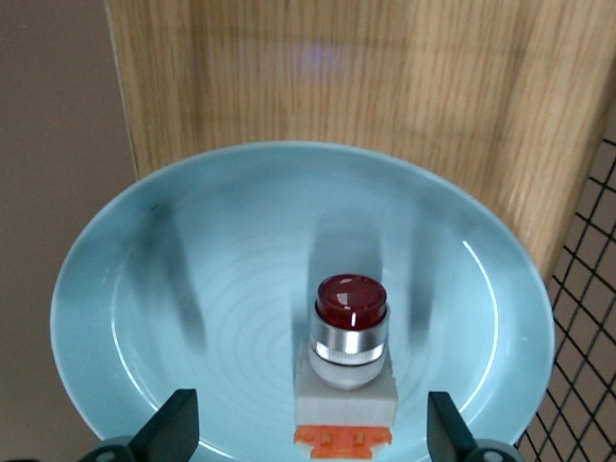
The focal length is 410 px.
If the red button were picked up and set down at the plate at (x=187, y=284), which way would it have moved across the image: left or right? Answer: left
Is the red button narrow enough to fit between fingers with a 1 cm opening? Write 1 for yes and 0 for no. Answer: 0
